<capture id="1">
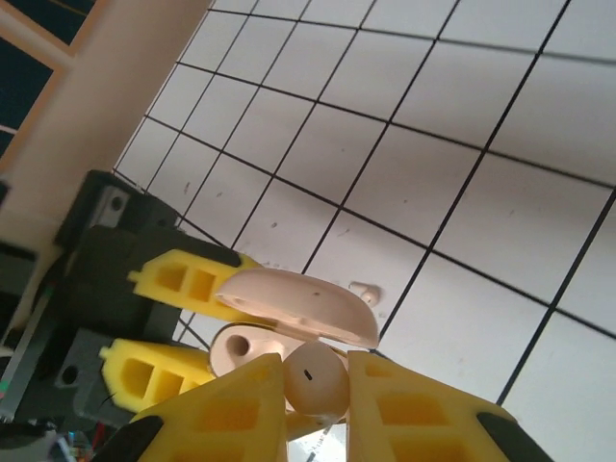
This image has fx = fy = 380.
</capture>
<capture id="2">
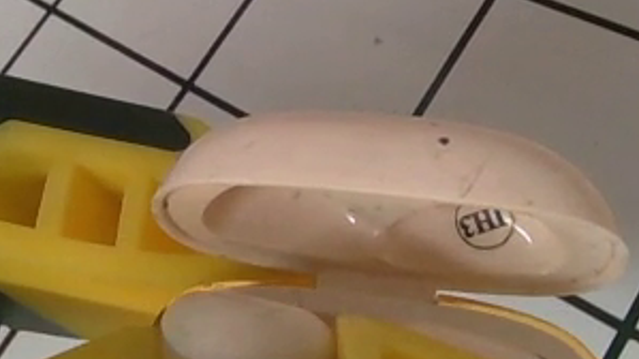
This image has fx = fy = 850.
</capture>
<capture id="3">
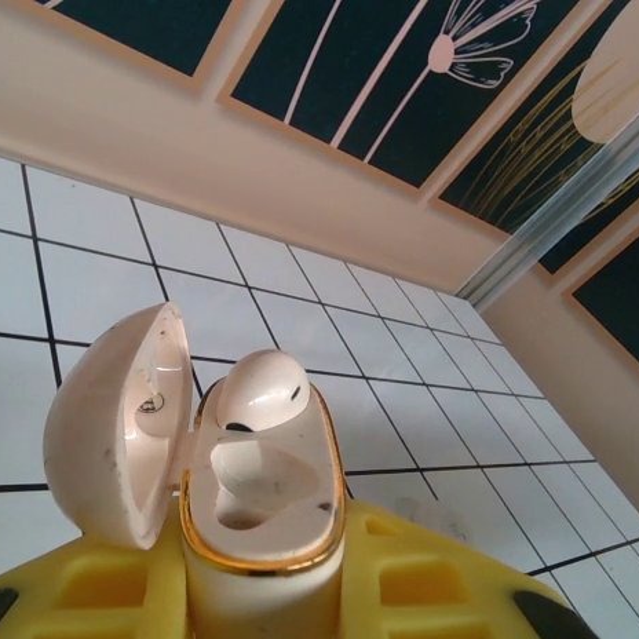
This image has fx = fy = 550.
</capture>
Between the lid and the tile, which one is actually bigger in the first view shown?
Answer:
The tile.
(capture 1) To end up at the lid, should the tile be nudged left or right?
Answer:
Left.
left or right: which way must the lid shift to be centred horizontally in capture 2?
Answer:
Left.
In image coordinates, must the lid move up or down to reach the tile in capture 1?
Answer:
Up.
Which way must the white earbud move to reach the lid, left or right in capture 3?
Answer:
Left.
